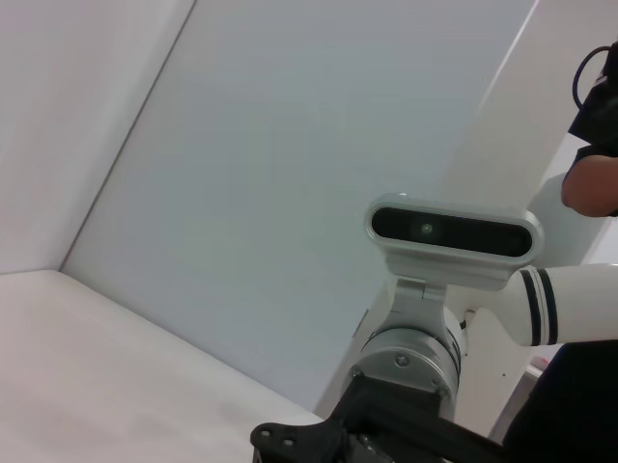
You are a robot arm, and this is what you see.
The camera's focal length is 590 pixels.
Q1. Could you work out the distance between the spot at pixel (x=527, y=166) and the spot at pixel (x=294, y=79), in cm?
A1. 110.7cm.

Q2. Less than 200cm between the lens and the spot at pixel (x=210, y=58)? Yes or no?
A2. Yes.

Q3. Tell me how far it is between the spot at pixel (x=247, y=250) and the spot at pixel (x=205, y=299). Report lengths in cm.
A3. 8.6cm.

Q4. Is the spot at pixel (x=294, y=79) more than 40cm from where the picture was taken? Yes or no?
A4. Yes.

Q5. How much distance separates the camera from the spot at pixel (x=200, y=231), in cm?
A5. 77.0cm.

Q6. From where this photo was taken, how far away is the spot at pixel (x=527, y=166), in cm?
A6. 165.2cm.

